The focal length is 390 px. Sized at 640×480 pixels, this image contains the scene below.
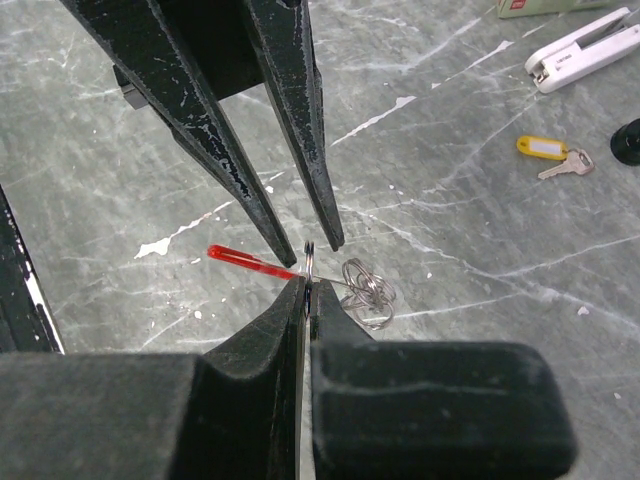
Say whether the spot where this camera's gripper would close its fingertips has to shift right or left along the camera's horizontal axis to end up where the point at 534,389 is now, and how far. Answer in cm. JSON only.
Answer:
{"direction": "right", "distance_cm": 2.0}

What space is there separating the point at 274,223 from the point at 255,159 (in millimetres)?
290

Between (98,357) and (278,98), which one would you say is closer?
(98,357)

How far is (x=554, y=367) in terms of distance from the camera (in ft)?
1.146

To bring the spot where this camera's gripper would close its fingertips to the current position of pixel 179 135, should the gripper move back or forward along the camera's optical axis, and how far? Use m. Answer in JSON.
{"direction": "back", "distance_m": 0.030}

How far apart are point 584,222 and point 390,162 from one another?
0.628 ft

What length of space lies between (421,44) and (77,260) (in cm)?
42.3

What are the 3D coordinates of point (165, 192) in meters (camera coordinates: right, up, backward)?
(-0.168, 0.046, -0.407)

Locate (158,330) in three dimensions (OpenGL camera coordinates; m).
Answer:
(-0.166, -0.091, -0.383)

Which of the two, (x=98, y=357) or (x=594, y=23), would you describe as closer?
(x=98, y=357)

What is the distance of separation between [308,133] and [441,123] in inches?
12.22

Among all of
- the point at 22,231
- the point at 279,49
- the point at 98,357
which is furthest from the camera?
the point at 22,231

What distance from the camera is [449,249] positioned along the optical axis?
1.226 ft

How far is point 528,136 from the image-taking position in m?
0.381

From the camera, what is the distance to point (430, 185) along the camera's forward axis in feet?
1.264

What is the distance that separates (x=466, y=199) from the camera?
1.248 feet

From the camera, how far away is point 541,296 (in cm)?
36.0

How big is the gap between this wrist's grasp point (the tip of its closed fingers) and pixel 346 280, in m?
0.229

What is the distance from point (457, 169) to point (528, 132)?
0.080 meters

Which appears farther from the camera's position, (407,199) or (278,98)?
(407,199)

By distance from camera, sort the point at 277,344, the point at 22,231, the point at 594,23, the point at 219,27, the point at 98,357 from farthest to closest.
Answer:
the point at 22,231, the point at 594,23, the point at 219,27, the point at 277,344, the point at 98,357

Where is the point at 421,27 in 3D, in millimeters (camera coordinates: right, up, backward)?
(100, 222, -414)

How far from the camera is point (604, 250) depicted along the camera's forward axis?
36.2 cm

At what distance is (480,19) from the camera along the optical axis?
41.0cm

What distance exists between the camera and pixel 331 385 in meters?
0.032

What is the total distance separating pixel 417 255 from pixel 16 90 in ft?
1.579

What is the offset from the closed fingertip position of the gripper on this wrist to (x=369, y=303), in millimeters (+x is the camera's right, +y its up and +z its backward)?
(43, -46, -222)
